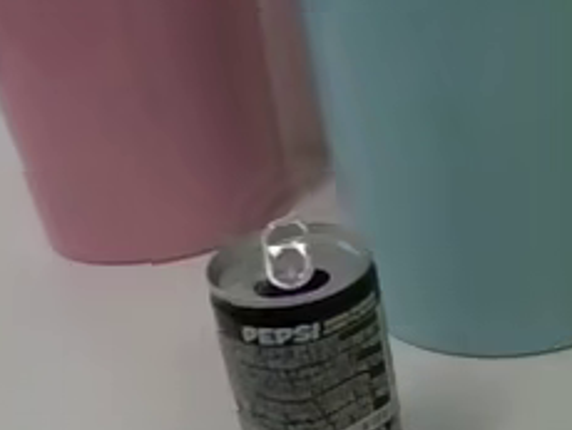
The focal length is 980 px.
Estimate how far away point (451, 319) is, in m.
0.426
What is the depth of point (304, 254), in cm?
30.3
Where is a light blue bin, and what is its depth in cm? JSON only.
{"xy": [483, 58], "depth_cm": 36.0}
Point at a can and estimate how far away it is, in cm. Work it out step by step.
Location: (314, 391)
Edges: (235, 403), (394, 371)
Size in pixels = √((394 - 235)² + (403 - 371)²) = 162 px
Physical size ≈ 5.1 cm
Distance from the camera = focal length · physical size / size in pixels = 980 · 5.1 / 162 = 30.9 cm
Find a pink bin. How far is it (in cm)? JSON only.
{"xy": [108, 36], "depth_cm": 48.2}
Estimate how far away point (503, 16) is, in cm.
35.1
